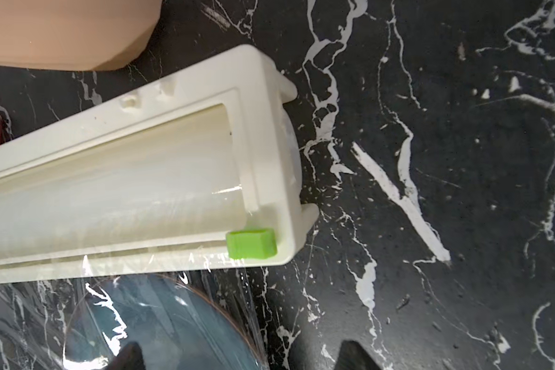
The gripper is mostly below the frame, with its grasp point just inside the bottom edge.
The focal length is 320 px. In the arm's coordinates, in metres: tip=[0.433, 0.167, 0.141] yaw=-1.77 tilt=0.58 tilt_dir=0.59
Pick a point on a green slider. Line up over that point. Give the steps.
Green slider: at (250, 244)
Where the gripper would land: (327, 248)
Offset right in the picture ≈ -0.016 m
Offset up in the picture ≈ 0.020 m
Picture right, in the arm's axes = (cos(yaw), sin(yaw)) = (cos(-1.77), sin(-1.77)) = (-0.198, -0.980)
Picture up, in the arm's axes = (-sin(yaw), cos(yaw)) = (0.980, -0.198)
Move = offset right × picture right + offset up × picture up = -0.016 × (-0.198, -0.980) + 0.020 × (0.980, -0.198) = (0.023, 0.012) m
New position = tip + move = (0.433, 0.167) + (0.023, 0.012) = (0.456, 0.179) m
Length of the move = √(0.023² + 0.012²) = 0.026 m
Lined up before moving (within 0.02 m)? 0.026 ≥ 0.02, so no
